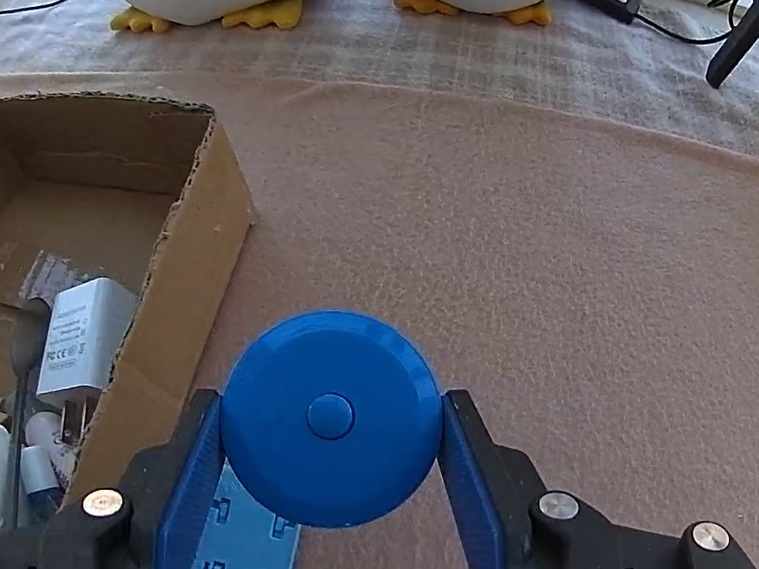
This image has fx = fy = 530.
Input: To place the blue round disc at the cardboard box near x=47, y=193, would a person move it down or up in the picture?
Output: up
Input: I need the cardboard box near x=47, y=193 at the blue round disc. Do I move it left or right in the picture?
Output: right
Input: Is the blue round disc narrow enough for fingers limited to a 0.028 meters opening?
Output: no
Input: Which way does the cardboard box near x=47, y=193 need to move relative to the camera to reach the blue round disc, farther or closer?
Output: closer
